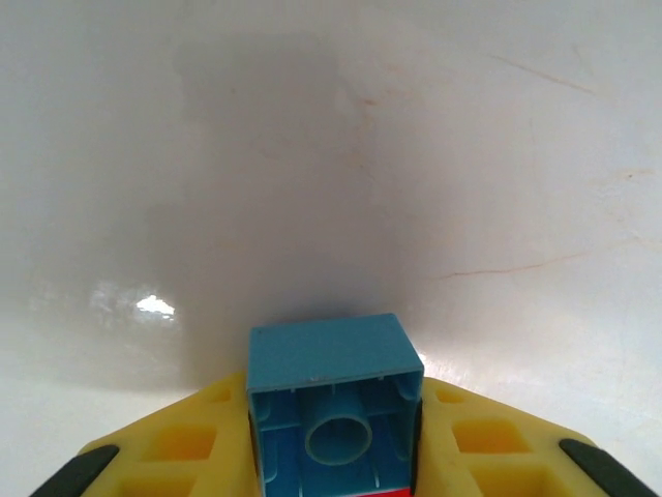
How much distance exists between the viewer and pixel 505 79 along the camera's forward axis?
0.280ft

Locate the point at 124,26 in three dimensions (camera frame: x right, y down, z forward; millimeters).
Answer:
(-36, -39, 71)

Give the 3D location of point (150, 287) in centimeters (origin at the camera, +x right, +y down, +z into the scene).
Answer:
(-3.9, 0.9, 8.8)

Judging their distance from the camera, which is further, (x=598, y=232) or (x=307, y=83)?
(x=598, y=232)

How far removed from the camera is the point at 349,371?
7.0 centimetres

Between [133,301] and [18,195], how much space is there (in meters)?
0.03

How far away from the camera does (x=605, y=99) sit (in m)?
0.09

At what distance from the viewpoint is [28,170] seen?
0.08 metres

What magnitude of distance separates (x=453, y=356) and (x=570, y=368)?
3.8 centimetres

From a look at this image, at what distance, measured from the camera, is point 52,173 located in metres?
0.08

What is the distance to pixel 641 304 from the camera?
11.3cm

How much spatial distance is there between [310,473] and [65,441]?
6.3 centimetres

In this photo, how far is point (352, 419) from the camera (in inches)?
3.03

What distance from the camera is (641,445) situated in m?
0.13

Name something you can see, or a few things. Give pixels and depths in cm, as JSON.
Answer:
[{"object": "light blue brick", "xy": [333, 399], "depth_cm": 7.2}]

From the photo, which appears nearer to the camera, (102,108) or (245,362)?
(102,108)

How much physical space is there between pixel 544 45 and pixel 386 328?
0.07 m
